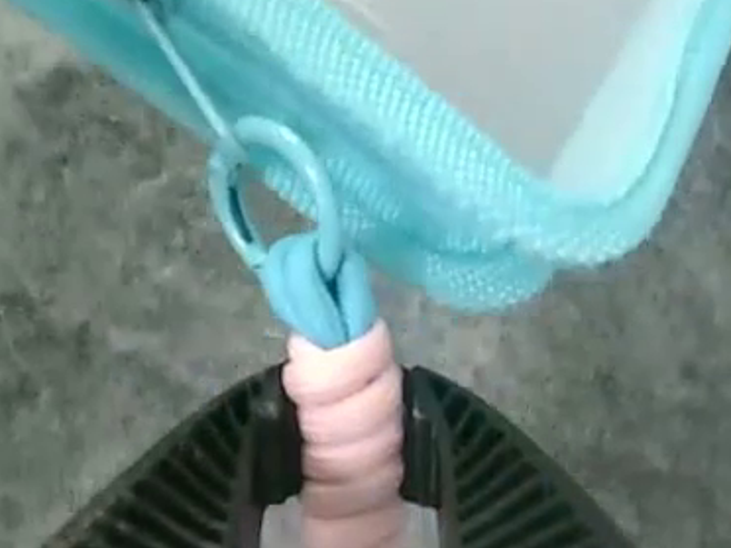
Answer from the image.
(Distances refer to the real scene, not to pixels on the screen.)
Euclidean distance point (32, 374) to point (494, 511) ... 5.9 inches
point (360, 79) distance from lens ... 4.9 inches
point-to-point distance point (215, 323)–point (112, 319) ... 1.0 inches
